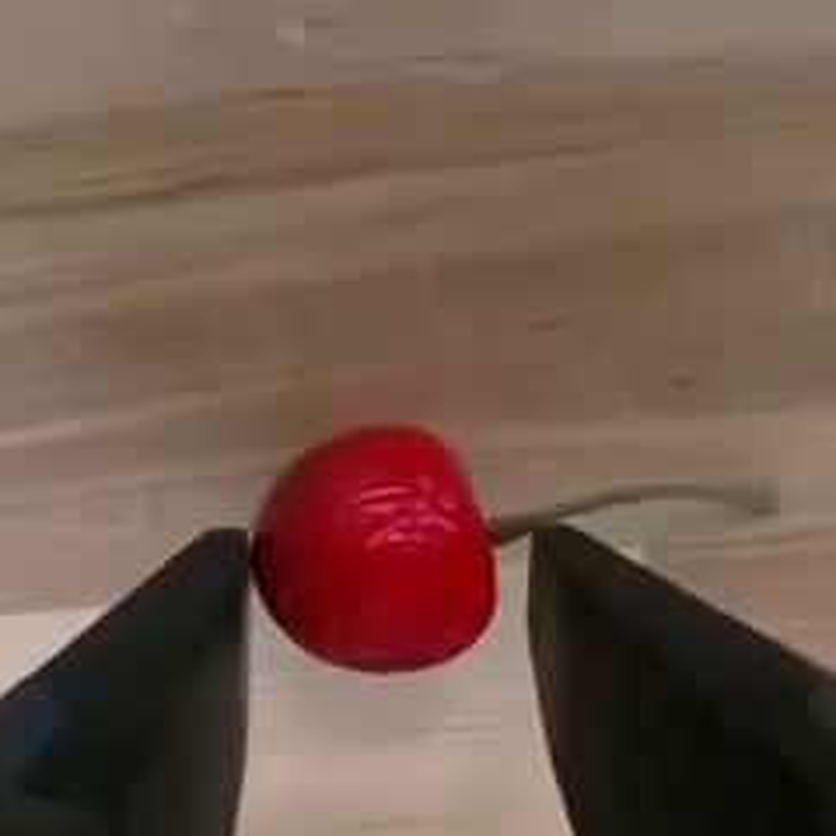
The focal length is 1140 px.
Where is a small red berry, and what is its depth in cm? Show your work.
Location: (372, 550)
Endpoints: (334, 440), (410, 669)
Size in pixels = √((410 − 334)² + (669 − 440)²) = 241 px
True size ≈ 2.3 cm
Depth = focal length × true size / size in pixels = 1140 × 2.3 / 241 = 10.9 cm
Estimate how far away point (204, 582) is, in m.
0.09
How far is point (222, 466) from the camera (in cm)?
11.7
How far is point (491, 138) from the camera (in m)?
0.10
